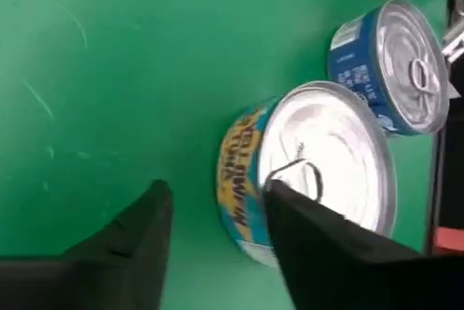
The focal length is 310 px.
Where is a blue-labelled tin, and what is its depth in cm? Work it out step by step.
Pixel: (386, 58)
Endpoints: (361, 16), (421, 133)
Apparent span = sqrt((421 - 361)^2 + (133 - 16)^2) = 131 px
Physical span: about 7.8 cm
Depth = focal length * physical span / apparent span = 310 * 7.8 / 131 = 18.5 cm
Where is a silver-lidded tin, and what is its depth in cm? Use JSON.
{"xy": [312, 126], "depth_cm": 13.3}
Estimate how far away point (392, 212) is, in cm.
14.6
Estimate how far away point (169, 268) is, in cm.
12.4
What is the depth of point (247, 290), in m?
0.143
